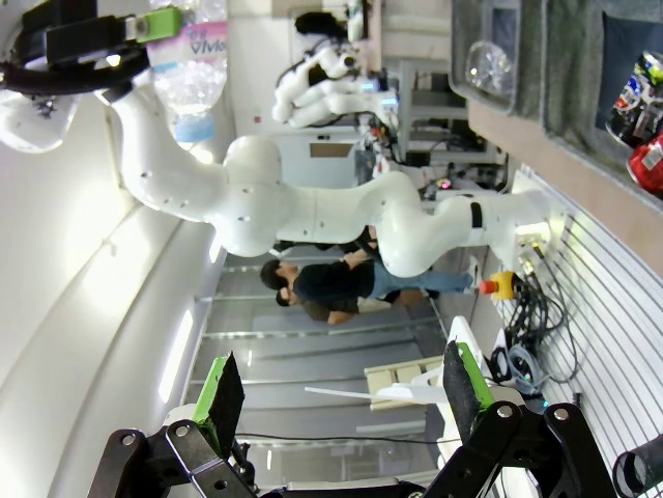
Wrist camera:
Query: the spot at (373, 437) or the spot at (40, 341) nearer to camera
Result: The spot at (40, 341)
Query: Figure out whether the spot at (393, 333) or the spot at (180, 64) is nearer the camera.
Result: The spot at (180, 64)
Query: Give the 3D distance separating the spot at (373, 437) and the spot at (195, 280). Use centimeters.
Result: 234 cm
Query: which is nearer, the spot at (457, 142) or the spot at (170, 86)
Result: The spot at (170, 86)
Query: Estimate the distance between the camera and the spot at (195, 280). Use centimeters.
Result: 364 cm
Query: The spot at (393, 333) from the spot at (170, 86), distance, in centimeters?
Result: 450 cm
